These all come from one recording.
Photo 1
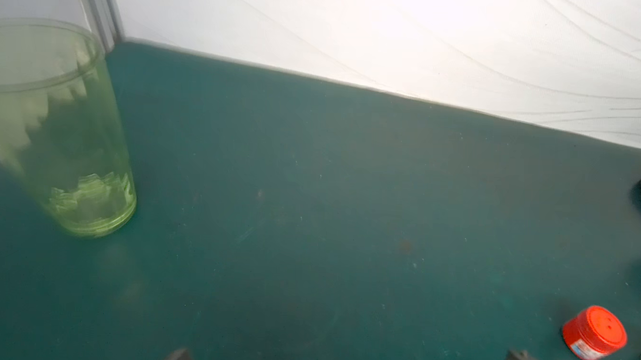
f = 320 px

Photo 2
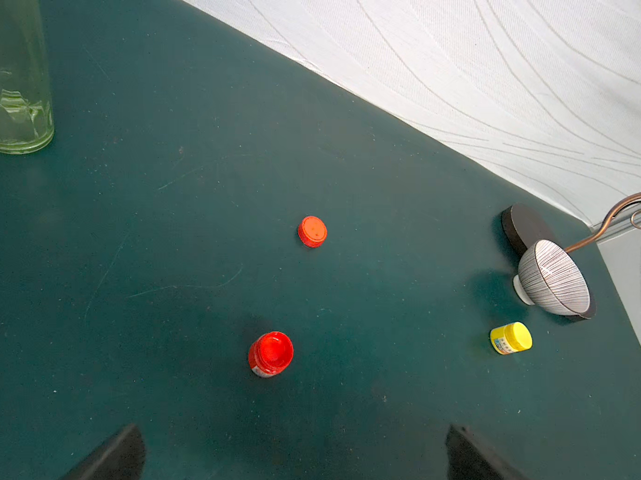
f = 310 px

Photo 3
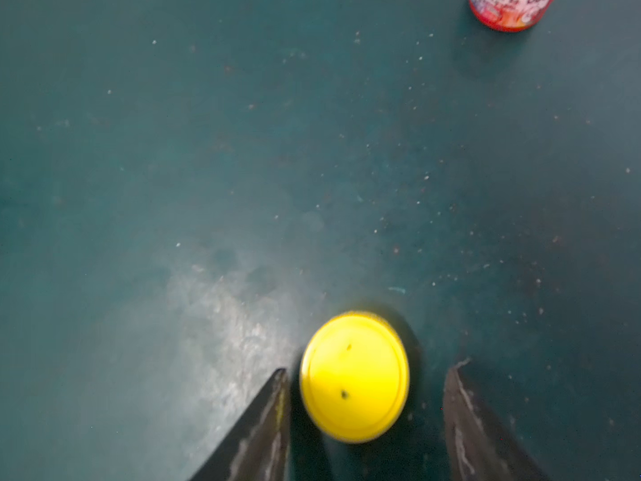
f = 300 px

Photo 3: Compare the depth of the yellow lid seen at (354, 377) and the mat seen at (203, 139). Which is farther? the mat
